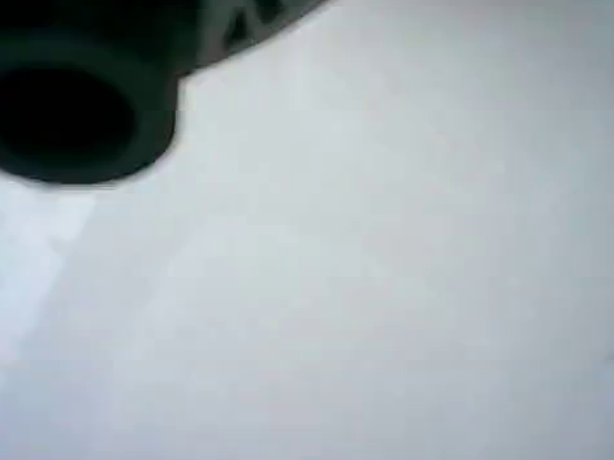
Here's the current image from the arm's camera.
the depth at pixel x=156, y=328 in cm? 23.4
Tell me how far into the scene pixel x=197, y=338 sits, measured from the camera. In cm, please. 23.6
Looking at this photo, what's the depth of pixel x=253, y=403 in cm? 24.6
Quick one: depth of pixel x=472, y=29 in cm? 19.8
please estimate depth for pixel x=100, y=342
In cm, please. 23.6
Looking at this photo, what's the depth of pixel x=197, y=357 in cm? 23.8
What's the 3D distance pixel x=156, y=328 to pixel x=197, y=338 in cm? 1.6
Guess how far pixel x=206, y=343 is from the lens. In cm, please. 23.6
